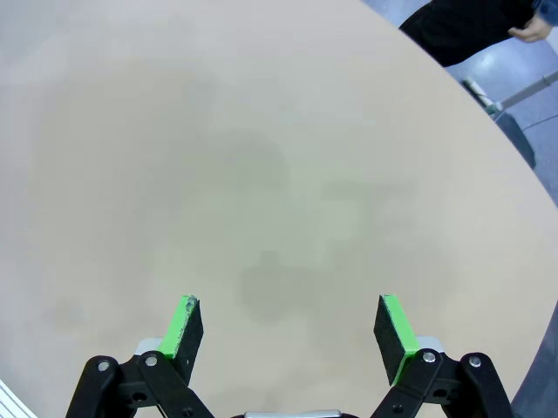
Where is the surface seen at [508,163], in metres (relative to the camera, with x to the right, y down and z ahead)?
(0.293, -0.067, 0.326)

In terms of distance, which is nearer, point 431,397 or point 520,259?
point 431,397

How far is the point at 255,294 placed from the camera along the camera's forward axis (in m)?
0.256

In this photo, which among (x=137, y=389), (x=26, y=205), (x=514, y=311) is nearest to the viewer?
(x=137, y=389)

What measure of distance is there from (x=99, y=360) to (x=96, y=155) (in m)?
0.214

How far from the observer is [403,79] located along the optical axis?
30.8cm

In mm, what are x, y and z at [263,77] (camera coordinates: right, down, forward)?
(-16, -131, 280)

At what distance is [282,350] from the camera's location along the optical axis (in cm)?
25.4

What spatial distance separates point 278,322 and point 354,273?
0.262 feet

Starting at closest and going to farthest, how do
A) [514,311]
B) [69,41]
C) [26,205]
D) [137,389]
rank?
[137,389] < [26,205] < [69,41] < [514,311]

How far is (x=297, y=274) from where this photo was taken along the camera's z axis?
264 millimetres

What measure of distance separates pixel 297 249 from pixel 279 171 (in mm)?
69

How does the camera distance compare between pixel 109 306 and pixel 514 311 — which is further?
pixel 514 311

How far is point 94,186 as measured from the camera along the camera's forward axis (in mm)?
243

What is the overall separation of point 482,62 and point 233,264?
200.1cm

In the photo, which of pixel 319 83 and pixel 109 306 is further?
pixel 319 83

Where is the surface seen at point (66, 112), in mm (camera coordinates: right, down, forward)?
(-206, -99, 244)

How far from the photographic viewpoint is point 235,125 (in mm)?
270

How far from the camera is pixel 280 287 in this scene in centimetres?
26.0

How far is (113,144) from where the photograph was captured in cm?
25.0

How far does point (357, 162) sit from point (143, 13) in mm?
277

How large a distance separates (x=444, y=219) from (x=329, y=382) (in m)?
0.198

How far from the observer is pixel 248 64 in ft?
0.916
